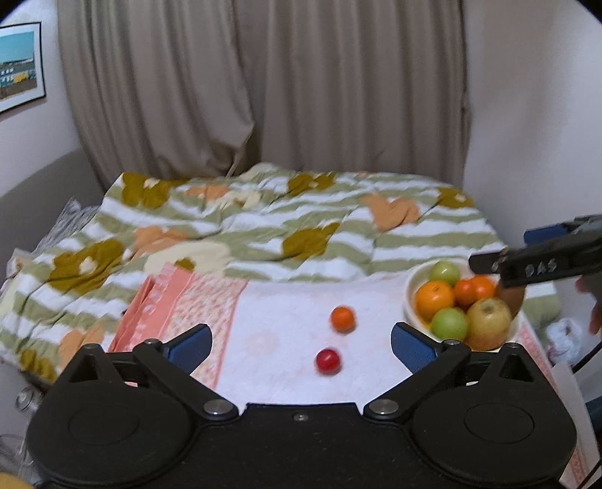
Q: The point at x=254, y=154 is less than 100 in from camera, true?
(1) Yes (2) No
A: (1) Yes
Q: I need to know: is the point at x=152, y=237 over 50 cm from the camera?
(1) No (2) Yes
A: (2) Yes
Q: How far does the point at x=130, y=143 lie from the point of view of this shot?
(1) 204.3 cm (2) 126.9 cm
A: (2) 126.9 cm
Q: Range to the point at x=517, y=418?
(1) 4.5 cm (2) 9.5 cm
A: (1) 4.5 cm
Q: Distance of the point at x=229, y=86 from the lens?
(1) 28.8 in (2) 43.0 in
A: (2) 43.0 in
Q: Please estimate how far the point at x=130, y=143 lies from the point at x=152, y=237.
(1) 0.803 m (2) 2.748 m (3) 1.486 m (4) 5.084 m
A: (1) 0.803 m
